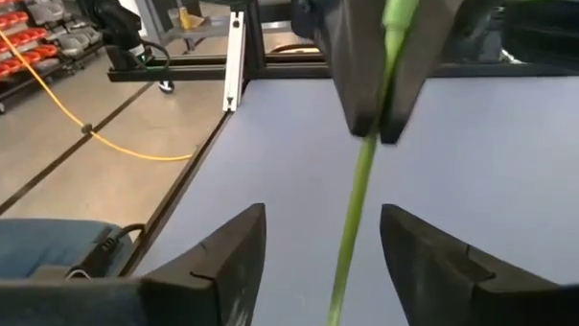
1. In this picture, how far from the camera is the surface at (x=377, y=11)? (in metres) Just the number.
0.088
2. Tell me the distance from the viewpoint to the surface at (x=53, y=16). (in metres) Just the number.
3.172
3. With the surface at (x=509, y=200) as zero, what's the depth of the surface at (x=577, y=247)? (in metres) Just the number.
-0.042
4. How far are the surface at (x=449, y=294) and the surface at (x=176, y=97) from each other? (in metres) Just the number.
2.753
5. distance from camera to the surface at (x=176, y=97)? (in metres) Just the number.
2.581
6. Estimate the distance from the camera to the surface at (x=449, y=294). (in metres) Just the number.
0.065
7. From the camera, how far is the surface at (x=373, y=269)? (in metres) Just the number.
0.232
